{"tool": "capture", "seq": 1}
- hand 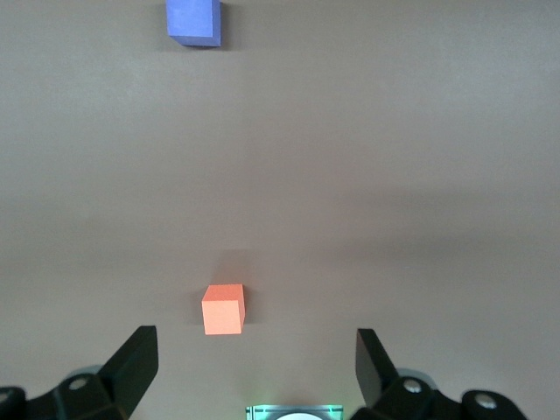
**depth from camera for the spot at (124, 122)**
About 53.2 cm.

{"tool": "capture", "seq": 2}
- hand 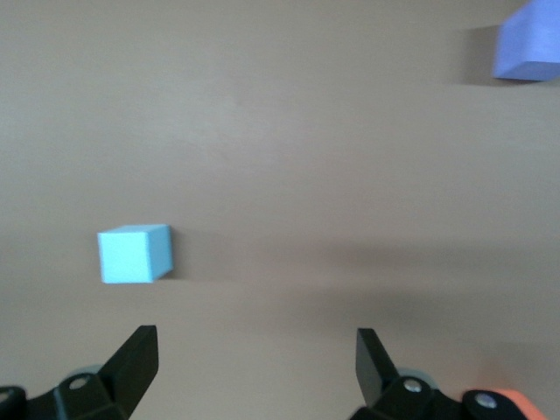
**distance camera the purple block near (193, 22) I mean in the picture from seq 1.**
About 44.2 cm.

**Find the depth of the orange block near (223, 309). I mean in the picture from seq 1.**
About 55.5 cm.

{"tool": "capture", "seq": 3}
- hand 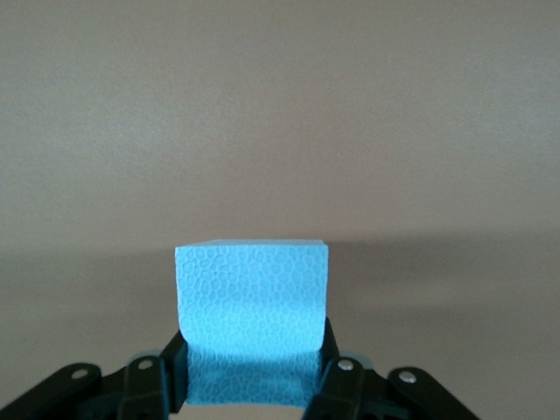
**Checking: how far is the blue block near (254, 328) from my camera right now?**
About 12.5 cm.

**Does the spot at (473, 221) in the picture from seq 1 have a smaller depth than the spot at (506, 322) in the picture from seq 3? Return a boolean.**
False

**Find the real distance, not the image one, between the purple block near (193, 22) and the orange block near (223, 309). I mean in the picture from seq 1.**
About 42.6 cm.

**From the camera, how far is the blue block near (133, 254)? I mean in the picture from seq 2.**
About 39.3 cm.

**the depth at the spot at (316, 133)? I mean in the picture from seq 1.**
About 53.7 cm.

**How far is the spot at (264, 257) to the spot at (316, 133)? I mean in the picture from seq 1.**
About 22.9 cm.

